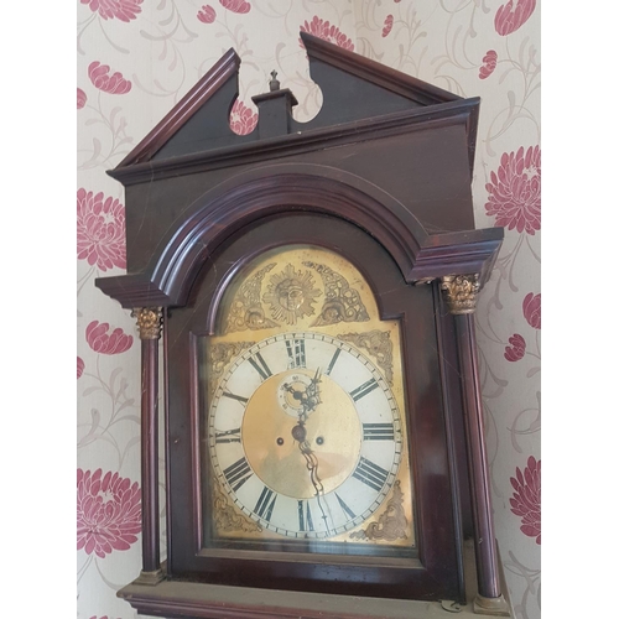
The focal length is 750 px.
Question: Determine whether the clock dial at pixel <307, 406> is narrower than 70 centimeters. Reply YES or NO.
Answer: YES.

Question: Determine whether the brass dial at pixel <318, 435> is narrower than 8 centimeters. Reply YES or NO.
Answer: NO.

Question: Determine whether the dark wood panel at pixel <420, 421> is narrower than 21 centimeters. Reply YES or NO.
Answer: NO.

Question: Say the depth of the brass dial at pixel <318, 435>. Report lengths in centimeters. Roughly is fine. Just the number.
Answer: 114

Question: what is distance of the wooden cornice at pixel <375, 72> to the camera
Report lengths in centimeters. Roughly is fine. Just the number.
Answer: 114

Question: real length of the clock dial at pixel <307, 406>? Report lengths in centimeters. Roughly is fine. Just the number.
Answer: 46

